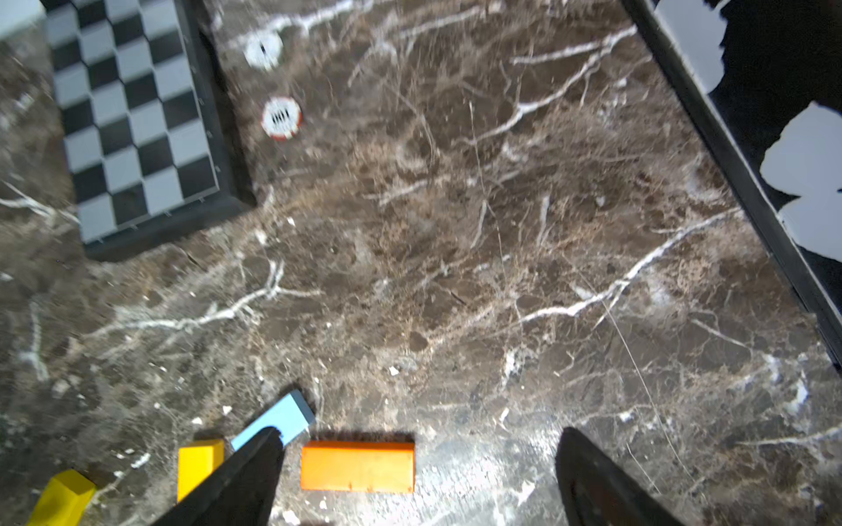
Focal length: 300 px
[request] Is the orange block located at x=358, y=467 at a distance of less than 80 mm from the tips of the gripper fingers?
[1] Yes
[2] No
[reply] 2
